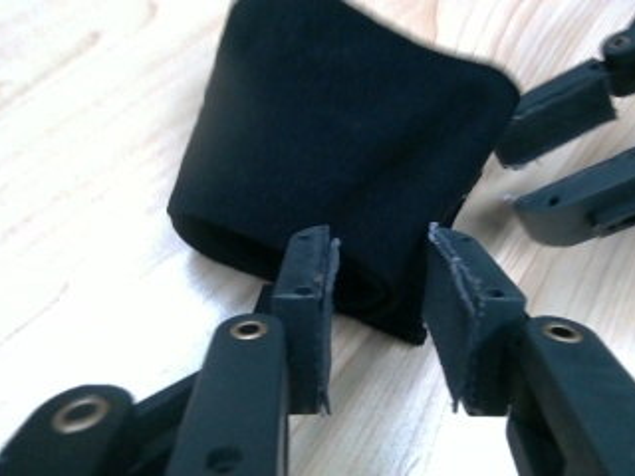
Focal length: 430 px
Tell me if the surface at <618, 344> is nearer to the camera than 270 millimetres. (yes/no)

yes

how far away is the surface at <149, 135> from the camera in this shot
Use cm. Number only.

17.1

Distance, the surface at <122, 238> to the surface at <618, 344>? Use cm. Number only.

17.0

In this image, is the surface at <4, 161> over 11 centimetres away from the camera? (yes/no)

yes

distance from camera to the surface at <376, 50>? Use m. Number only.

0.132

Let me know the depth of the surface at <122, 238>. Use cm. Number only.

14.7

